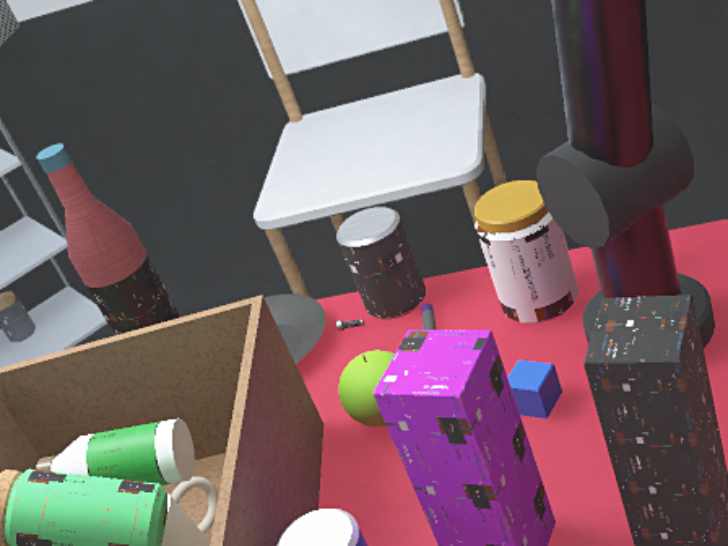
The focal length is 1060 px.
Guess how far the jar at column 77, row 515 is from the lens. 83.6cm
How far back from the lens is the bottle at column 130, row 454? 93.0cm
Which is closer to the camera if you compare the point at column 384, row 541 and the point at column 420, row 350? The point at column 420, row 350
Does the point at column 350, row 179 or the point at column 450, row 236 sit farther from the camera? The point at column 450, row 236
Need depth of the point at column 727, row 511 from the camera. 80.5cm
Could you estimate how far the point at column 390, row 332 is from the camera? 118.8cm
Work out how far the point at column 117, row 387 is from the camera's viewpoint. 105.9cm
